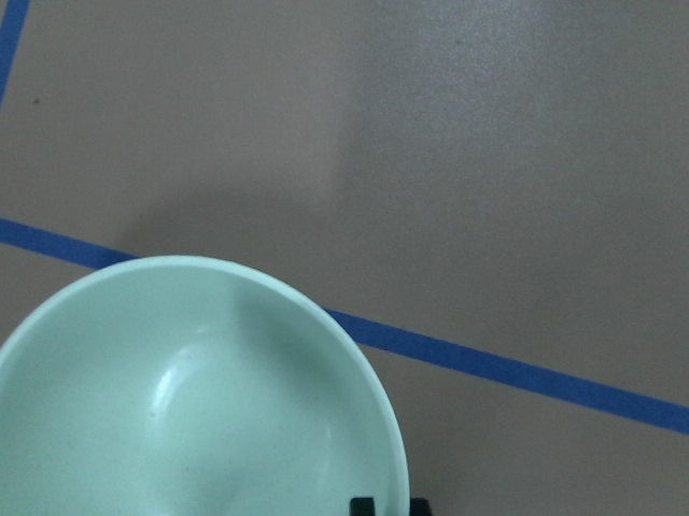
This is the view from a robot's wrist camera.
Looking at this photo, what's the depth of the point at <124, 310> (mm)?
166 millimeters

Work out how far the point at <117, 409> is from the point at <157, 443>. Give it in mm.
20 millimeters

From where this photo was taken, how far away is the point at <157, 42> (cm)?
20.7 centimeters

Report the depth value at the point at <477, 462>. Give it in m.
0.194 meters

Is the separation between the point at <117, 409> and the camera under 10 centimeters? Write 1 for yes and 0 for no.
0

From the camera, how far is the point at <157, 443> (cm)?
18.7 centimeters

